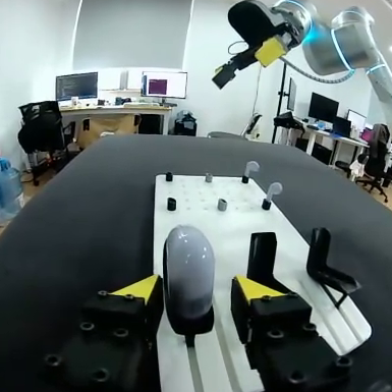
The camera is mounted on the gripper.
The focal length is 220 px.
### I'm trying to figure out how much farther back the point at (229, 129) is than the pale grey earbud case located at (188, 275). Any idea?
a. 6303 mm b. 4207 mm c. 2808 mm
c

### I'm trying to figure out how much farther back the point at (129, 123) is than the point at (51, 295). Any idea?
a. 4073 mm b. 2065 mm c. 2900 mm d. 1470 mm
d

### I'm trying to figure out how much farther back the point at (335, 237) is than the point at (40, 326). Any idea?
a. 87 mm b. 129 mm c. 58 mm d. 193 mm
b

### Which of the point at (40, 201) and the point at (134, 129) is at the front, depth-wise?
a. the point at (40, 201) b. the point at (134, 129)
a

